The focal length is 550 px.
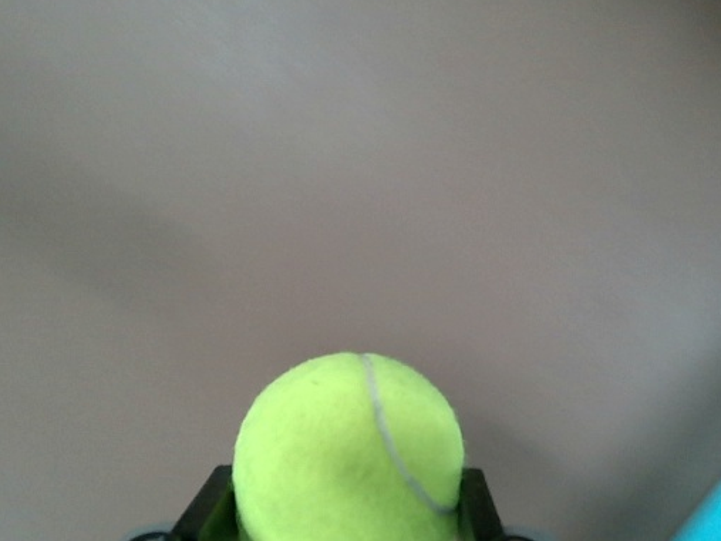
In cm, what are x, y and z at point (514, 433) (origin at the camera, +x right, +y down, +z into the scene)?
(11.3, 12.0, 39.4)

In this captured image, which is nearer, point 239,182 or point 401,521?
point 401,521

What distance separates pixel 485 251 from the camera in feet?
1.25

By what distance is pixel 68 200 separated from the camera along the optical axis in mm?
385

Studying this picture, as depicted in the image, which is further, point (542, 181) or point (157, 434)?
point (157, 434)

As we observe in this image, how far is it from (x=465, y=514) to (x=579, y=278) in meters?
0.29

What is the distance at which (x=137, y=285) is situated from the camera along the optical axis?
0.39 metres

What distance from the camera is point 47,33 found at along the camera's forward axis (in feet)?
1.23

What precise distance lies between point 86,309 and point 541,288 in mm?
320

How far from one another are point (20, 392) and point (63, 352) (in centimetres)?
4.4

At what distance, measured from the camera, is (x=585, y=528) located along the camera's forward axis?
400 mm

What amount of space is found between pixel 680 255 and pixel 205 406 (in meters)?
0.36

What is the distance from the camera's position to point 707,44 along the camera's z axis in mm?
364

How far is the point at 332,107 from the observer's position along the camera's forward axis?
0.38 meters

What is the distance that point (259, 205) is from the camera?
382 mm

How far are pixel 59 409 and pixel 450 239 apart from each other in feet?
1.00

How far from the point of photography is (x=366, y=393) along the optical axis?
140 mm

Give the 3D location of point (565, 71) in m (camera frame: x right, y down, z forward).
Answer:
(0.138, -0.134, 0.368)

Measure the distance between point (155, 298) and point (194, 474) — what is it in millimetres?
132

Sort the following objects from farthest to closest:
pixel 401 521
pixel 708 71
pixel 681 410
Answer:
1. pixel 681 410
2. pixel 708 71
3. pixel 401 521

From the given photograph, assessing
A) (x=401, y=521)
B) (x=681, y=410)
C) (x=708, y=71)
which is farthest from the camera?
(x=681, y=410)

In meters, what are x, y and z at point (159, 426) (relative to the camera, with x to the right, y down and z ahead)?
(-0.144, 0.113, 0.399)
